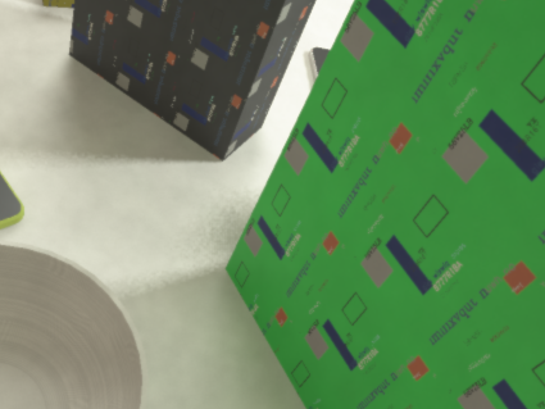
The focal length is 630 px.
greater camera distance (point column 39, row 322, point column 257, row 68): Point column 257, row 68
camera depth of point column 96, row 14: 503 mm
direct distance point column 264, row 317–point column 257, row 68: 175 mm
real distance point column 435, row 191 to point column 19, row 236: 271 mm
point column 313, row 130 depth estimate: 340 mm
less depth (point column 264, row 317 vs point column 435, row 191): Point column 435, row 191
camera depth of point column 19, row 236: 408 mm
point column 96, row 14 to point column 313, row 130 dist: 257 mm
